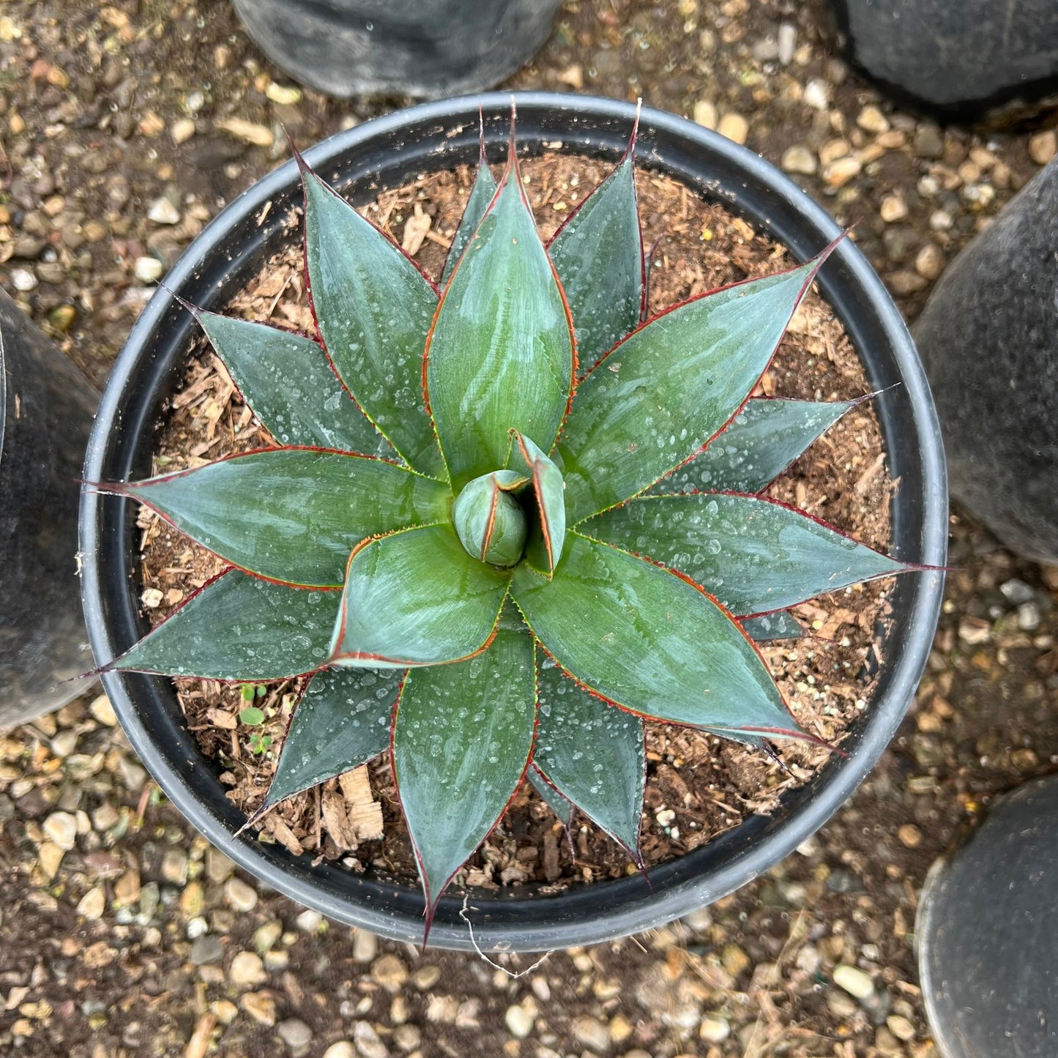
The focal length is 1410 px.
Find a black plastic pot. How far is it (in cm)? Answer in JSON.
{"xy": [361, 182], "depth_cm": 41.9}
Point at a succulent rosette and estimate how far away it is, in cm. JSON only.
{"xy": [501, 512], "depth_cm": 31.4}
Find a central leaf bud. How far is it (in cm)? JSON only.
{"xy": [492, 518], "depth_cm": 30.1}
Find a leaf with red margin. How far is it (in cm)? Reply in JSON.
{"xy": [499, 341], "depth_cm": 32.0}
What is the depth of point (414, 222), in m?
0.431
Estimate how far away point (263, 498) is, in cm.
31.5
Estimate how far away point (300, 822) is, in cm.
41.2
